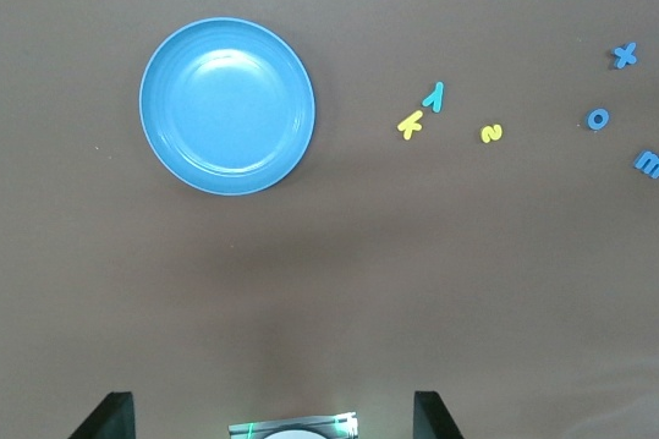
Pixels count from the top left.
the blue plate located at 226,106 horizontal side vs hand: left
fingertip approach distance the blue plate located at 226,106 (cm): 40.4
